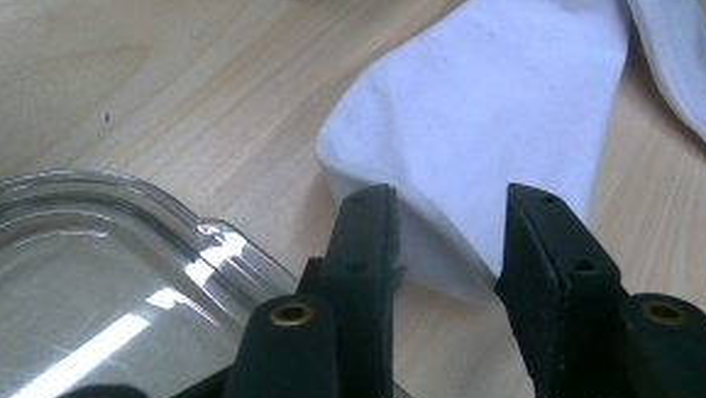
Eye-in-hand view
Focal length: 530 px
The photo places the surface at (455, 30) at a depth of 170mm.
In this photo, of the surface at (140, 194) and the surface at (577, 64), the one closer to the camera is the surface at (140, 194).
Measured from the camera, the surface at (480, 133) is 150mm away.
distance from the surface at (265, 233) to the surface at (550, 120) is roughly 96mm
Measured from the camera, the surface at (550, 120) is 164mm away.
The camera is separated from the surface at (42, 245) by 115mm.
